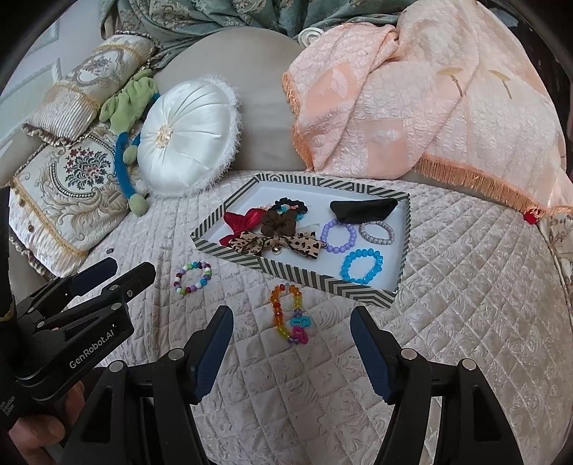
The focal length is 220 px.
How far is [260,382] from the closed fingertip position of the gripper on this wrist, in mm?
127

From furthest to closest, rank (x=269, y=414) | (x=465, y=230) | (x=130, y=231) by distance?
(x=130, y=231)
(x=465, y=230)
(x=269, y=414)

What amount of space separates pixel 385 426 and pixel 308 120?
55.3cm

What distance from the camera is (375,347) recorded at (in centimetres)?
7.8

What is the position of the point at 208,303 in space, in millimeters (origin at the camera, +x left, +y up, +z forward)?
(112, -69, 289)

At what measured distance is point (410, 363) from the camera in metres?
0.066

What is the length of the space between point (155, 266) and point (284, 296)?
10.15 inches

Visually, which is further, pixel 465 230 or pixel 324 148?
pixel 324 148

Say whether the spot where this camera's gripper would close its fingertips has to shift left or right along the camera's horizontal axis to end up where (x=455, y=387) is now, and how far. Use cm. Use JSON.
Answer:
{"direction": "right", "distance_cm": 6.0}

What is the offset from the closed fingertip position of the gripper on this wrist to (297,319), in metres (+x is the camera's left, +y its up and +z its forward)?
(-0.009, -0.041, 0.123)

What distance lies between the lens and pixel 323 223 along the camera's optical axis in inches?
14.76

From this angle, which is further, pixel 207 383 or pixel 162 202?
pixel 162 202

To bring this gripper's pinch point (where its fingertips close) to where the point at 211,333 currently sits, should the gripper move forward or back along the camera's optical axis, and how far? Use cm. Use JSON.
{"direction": "back", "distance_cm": 4.0}

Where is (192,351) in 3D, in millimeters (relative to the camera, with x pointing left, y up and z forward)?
(38, -39, 76)

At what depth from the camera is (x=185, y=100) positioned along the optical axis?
44.7 cm

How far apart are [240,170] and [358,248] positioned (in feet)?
1.610

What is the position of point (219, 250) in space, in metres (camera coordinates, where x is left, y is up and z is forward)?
(0.108, 0.005, 0.334)

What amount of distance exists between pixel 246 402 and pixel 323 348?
102 mm

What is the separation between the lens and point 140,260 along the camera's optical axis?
15.37 inches

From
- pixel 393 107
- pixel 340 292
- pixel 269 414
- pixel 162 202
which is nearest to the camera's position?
pixel 269 414

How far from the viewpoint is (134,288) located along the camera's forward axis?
0.129 meters

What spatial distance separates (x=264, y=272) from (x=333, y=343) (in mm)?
141

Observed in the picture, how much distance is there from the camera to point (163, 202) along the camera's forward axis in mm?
570

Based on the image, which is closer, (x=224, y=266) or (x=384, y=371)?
(x=384, y=371)

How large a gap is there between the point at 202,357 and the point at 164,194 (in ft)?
2.060

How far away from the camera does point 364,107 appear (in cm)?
39.5

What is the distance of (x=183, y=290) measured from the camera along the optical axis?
1.011 feet
